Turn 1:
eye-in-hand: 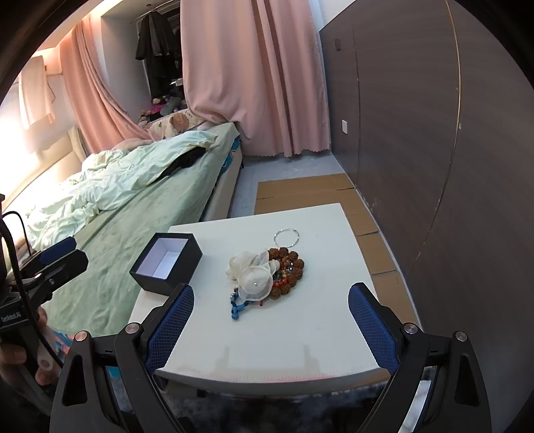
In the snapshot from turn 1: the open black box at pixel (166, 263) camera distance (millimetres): 403
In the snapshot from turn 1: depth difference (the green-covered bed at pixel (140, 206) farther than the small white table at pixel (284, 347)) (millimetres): 403
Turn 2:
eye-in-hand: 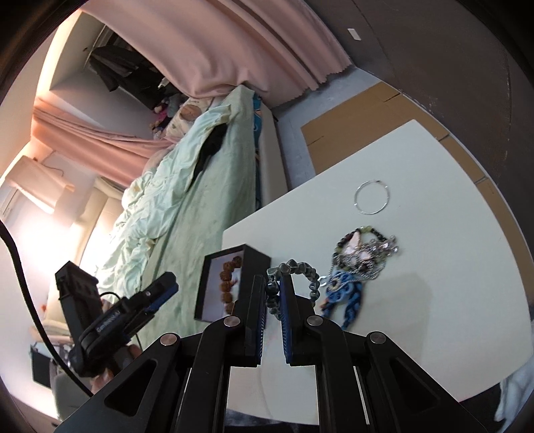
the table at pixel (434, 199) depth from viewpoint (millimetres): 180
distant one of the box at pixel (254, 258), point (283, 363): box at pixel (254, 258)
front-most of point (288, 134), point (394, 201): point (394, 201)
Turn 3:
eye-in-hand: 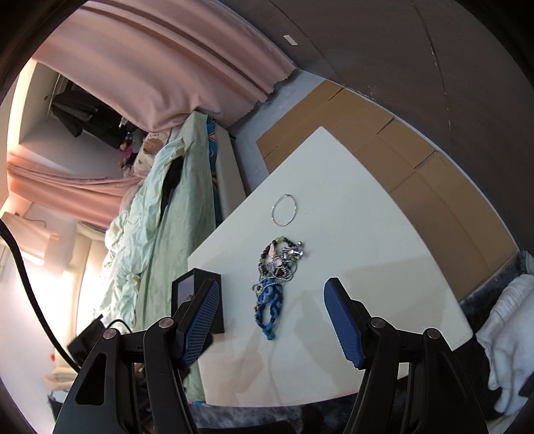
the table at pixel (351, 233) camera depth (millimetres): 225
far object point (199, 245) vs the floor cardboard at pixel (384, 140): floor cardboard at pixel (384, 140)
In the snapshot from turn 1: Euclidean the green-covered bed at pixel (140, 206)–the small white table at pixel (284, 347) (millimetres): 684
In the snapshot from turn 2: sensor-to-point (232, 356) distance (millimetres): 62
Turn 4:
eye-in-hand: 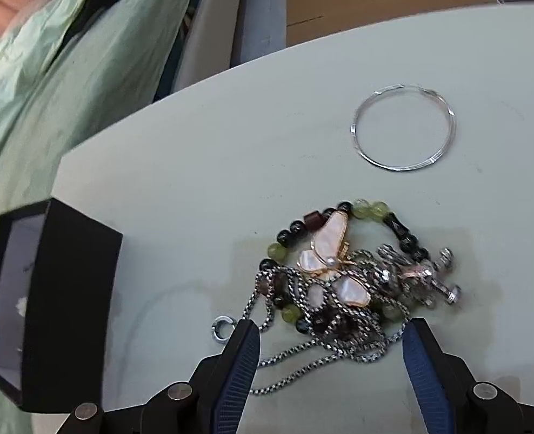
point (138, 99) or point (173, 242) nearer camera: point (173, 242)
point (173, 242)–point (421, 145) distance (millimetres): 137
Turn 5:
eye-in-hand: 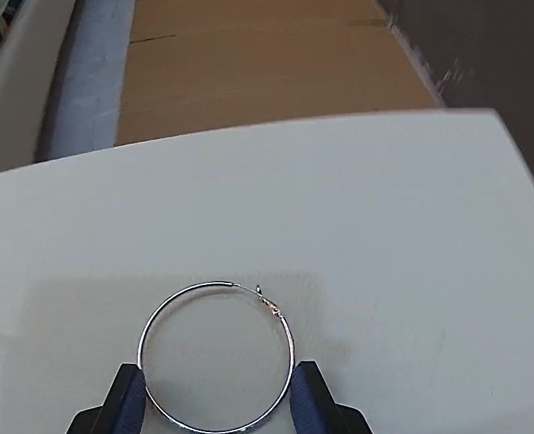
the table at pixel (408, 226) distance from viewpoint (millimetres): 152
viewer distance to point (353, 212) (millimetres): 156
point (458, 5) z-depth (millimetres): 661
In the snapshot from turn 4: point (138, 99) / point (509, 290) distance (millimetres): 487
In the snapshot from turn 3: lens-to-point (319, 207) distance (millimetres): 270
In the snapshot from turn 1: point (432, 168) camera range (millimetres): 471
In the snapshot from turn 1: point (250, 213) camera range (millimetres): 1256
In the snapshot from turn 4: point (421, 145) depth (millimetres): 138
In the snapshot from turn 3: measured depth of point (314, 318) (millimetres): 223
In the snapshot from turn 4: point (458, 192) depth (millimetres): 123
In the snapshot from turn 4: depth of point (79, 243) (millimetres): 170
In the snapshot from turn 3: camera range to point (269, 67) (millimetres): 1195
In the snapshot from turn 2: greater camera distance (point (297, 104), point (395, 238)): point (297, 104)
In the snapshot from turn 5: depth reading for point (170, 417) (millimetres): 116
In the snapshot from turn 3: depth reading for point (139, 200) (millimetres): 1192
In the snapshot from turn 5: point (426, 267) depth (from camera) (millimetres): 144
